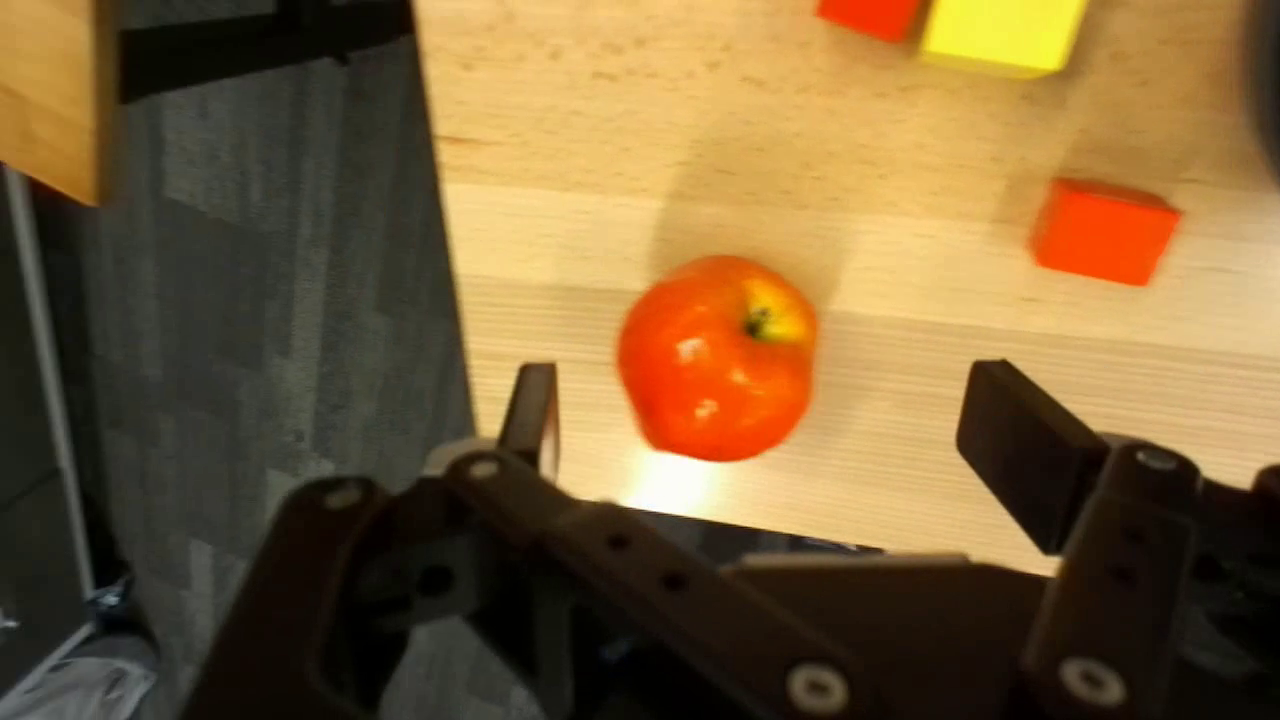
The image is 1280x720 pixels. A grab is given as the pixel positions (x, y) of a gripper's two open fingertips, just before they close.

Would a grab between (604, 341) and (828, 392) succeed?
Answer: Yes

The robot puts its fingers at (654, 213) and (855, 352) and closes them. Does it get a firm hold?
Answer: No

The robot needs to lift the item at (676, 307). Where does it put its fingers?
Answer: [[606, 318], [830, 391]]

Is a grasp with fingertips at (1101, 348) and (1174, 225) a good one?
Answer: No

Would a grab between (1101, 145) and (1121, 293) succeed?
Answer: Yes

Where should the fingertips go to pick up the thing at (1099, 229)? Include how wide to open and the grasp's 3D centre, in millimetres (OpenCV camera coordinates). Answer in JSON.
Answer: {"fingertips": [[1064, 289], [1127, 154]], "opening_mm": 51, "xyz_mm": [162, -50, 263]}

